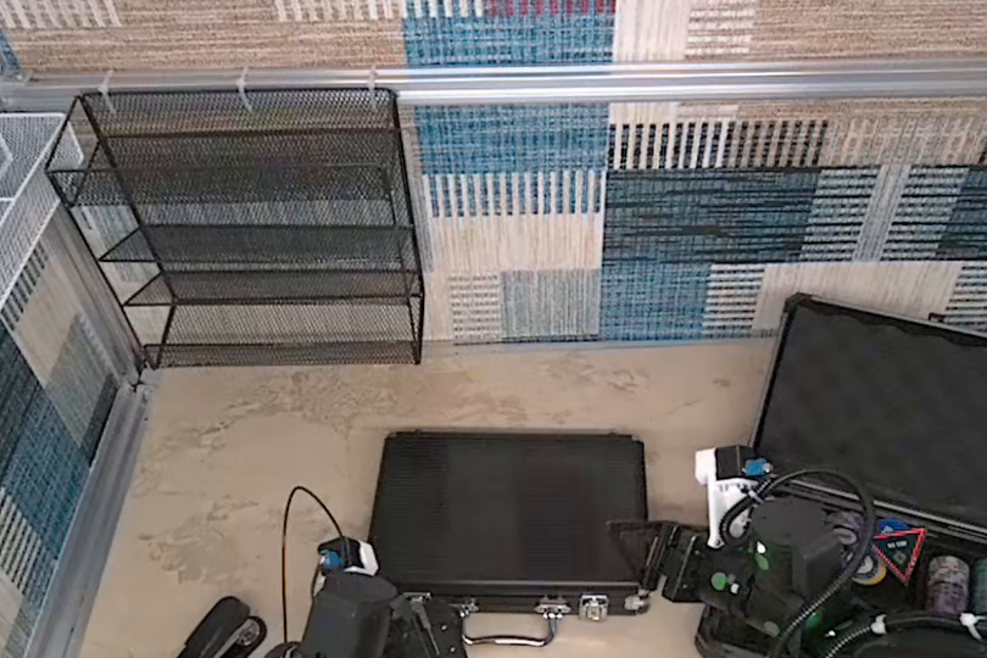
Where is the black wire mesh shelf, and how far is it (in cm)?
(234, 226), 111.8 cm
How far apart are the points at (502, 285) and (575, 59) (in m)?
0.318
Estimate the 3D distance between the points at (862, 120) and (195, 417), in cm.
87.2
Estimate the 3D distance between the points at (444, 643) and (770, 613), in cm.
28.2
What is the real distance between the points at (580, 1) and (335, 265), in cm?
44.4
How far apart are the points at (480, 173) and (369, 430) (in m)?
0.336
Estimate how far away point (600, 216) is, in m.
1.120
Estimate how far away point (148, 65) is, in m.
0.947
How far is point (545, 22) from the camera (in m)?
0.928
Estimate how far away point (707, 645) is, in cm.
91.3
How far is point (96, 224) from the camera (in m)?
1.102
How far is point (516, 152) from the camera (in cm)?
105.0
